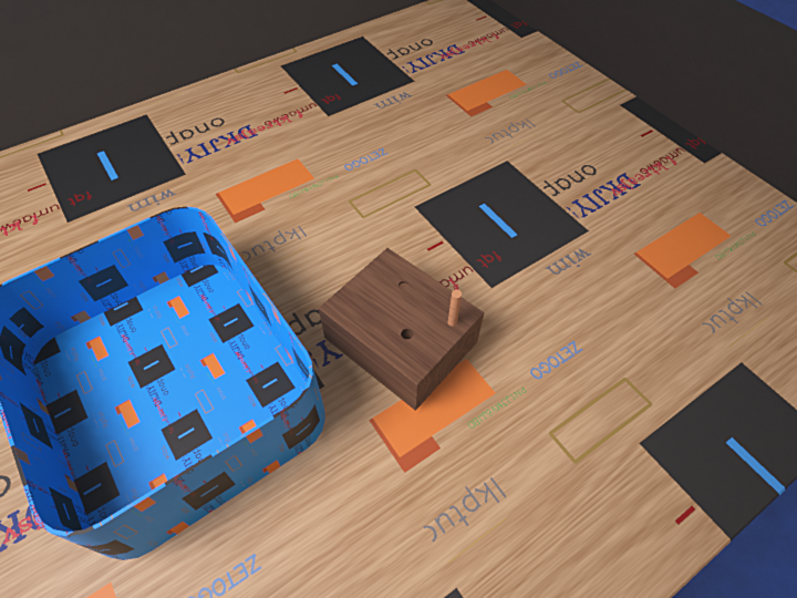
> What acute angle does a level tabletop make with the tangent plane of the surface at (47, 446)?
90°
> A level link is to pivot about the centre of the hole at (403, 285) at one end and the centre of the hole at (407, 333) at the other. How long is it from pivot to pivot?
6 centimetres
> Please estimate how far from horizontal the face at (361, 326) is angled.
0°
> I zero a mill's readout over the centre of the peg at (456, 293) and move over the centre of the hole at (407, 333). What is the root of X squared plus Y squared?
5 centimetres
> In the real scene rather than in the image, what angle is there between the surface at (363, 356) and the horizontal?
90°
